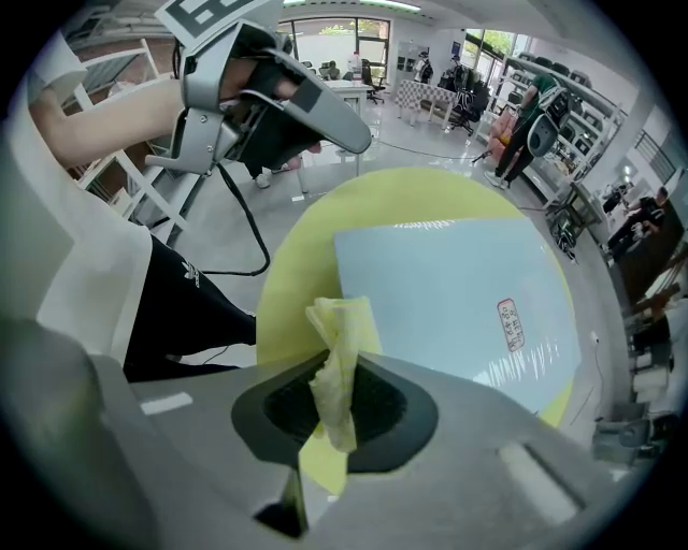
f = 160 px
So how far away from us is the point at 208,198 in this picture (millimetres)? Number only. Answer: 1493
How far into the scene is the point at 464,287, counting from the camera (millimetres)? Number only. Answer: 133
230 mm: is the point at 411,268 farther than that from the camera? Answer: Nope
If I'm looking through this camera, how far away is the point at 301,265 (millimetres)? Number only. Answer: 207
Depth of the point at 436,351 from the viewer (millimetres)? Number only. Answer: 115
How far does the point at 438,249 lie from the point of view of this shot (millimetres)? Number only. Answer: 149
